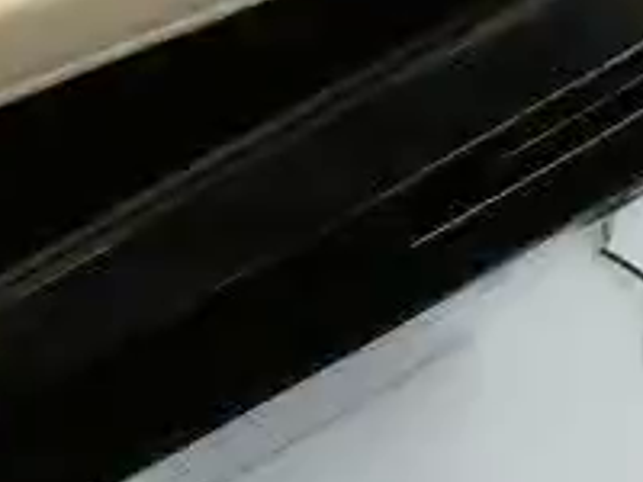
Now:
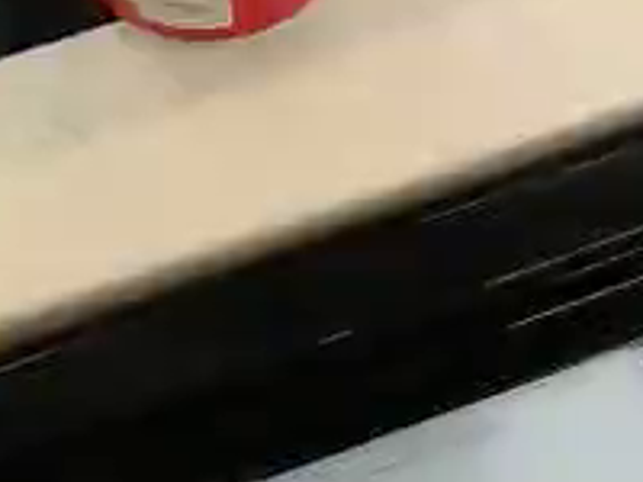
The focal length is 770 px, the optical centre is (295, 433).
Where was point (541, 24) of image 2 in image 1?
out of view
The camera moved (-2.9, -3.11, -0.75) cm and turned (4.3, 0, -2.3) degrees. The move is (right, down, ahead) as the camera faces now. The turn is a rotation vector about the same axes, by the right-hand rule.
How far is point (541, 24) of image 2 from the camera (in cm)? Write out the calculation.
Same point in image 1: out of view, so can't triangulate
Depth by eye ≈ 15.1 cm
